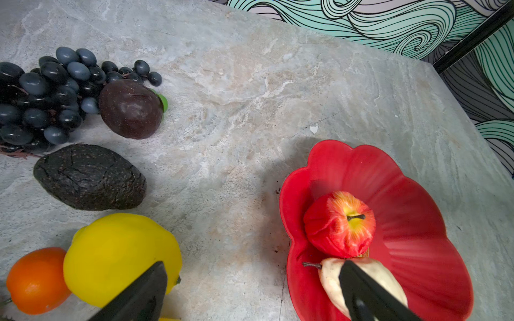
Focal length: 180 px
how much do we shift the wrist sideways to center the fingers on the dark round fruit at pixel (130,110) -> 125 millimetres left
Quick sanity check: is the avocado at pixel (90,176) closer than 85 millimetres to the end effector tips? -> no
What is the remaining forward travel for the fingers to reach the dark round fruit at pixel (130,110)? -> 132 millimetres
In the image seen by the wrist camera, must the arm shift upward or downward to aim at the dark round fruit at pixel (130,110)? -> up
